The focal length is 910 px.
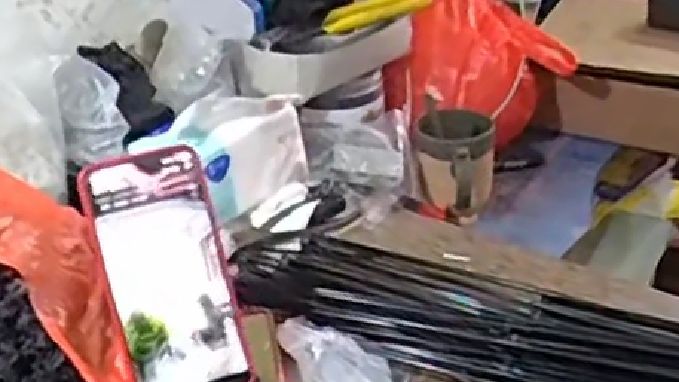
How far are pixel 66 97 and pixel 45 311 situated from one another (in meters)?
0.318

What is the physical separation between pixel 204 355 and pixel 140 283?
63 mm

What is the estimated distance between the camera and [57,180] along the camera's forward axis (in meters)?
0.799

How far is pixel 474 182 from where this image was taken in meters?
0.949

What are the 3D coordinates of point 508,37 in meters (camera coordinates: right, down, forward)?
(0.190, -0.171, 1.024)

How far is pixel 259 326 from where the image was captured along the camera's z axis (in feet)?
2.196

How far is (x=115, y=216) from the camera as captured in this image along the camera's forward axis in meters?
0.569

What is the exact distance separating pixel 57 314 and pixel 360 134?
0.453m

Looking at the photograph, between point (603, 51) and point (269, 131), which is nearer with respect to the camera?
point (269, 131)

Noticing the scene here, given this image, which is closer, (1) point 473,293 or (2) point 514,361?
(2) point 514,361

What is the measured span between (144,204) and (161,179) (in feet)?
0.063

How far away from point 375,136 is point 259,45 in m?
0.151

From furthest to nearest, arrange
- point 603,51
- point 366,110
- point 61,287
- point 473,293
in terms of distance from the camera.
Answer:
point 603,51, point 366,110, point 473,293, point 61,287

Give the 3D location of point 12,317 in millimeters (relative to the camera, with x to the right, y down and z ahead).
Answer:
(-214, 83, 587)

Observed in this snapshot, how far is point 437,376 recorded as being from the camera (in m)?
0.674

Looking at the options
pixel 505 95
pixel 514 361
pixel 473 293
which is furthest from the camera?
pixel 505 95

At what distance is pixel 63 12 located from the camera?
932mm

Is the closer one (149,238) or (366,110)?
(149,238)

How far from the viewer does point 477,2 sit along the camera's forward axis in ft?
3.448

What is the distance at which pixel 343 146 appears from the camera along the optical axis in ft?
3.064

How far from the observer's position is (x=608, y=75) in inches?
41.37

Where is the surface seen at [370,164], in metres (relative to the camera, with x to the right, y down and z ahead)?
(0.032, -0.027, 0.925)

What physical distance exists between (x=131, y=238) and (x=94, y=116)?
0.297 meters
